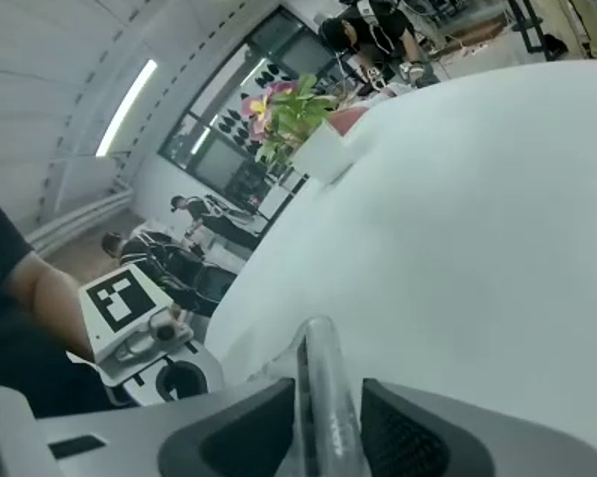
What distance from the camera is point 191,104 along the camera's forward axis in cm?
388.0

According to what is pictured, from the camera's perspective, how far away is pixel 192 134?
4080mm

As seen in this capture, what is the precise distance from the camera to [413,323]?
106mm

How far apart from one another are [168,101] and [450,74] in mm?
4346

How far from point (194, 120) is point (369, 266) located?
489.2cm

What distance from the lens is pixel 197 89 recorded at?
12.483ft

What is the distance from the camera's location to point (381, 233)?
0.17 m

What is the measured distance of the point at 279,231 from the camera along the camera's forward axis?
0.43 m

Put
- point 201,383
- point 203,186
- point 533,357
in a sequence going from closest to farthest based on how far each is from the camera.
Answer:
point 533,357, point 201,383, point 203,186

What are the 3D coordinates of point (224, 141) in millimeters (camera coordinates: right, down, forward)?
(-1438, -1859, 4241)

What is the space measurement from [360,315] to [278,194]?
14.796ft

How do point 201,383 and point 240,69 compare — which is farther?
point 240,69

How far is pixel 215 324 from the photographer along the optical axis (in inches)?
18.63

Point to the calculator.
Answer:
[321,401]

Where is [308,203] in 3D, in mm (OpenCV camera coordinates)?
(16, -59, 378)

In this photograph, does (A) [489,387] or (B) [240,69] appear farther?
(B) [240,69]

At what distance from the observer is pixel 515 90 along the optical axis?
123mm

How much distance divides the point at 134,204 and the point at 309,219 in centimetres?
502.0
